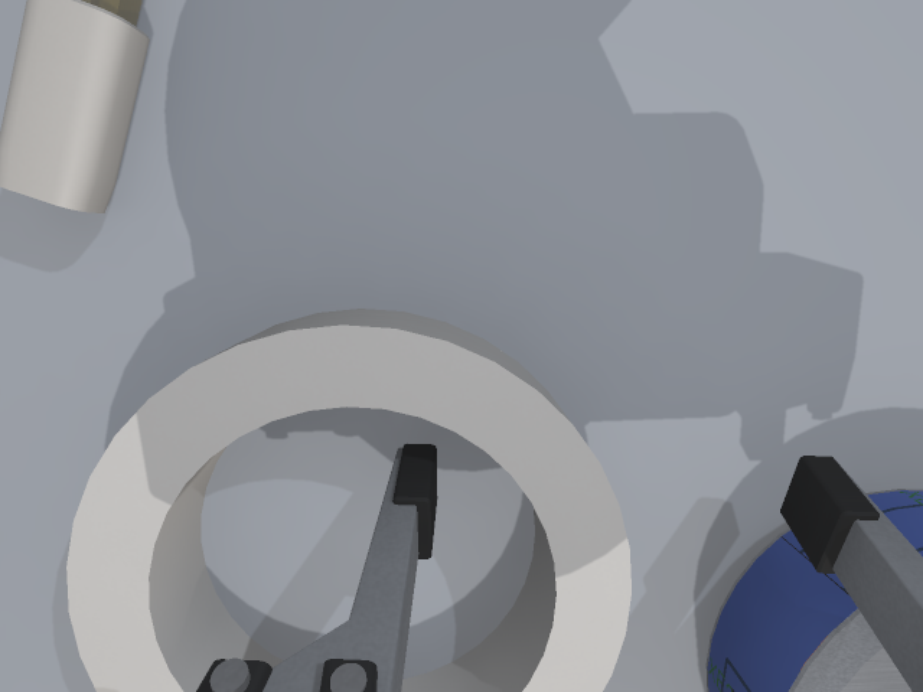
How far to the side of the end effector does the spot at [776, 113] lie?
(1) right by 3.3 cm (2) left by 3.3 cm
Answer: (1)
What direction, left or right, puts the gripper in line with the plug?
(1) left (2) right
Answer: (1)
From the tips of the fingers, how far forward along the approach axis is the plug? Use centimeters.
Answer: 1.2 cm
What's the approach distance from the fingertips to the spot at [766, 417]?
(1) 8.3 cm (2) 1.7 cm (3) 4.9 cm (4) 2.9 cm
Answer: (2)
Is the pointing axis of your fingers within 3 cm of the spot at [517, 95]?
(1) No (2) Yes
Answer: (1)
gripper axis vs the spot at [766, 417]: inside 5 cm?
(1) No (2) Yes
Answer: (2)
